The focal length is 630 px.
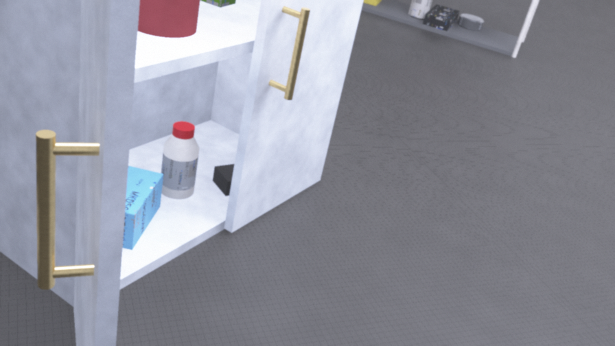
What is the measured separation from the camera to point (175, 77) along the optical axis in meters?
1.016

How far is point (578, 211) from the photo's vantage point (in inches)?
45.56

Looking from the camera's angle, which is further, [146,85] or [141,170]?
[146,85]

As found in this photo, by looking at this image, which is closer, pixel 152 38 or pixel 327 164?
pixel 152 38

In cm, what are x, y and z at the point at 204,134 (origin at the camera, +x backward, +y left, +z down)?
(-109.3, 17.8, -6.6)

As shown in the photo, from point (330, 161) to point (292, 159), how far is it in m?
0.203

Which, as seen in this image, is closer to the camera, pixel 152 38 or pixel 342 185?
pixel 152 38

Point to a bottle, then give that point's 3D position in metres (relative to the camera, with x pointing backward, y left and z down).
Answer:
[180, 162], at (-0.874, 0.176, -0.015)

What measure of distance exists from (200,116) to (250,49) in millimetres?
384

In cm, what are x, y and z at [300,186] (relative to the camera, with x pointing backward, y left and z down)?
(-100.5, 1.1, 2.1)

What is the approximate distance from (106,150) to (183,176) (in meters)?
0.532

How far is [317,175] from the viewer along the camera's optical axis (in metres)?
1.043

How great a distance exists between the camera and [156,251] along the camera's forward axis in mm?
793

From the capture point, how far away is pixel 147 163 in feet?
3.196

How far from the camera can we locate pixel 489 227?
104.1 cm

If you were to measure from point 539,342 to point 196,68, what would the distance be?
667 mm

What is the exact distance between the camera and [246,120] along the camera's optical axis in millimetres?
801

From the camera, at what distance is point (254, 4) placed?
2.934 feet
